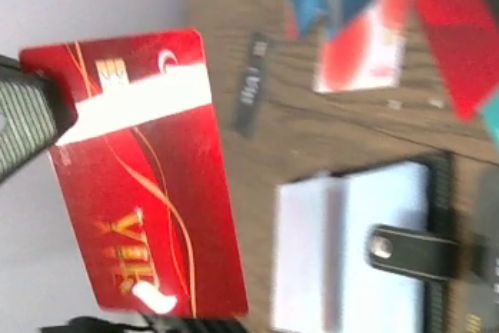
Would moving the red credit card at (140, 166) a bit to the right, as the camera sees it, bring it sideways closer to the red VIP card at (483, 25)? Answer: yes
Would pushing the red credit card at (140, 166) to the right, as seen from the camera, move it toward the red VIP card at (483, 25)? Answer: yes
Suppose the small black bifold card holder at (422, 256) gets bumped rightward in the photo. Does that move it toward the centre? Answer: no
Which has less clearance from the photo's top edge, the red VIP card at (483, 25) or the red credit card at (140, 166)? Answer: the red VIP card
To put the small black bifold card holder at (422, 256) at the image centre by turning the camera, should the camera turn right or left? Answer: right
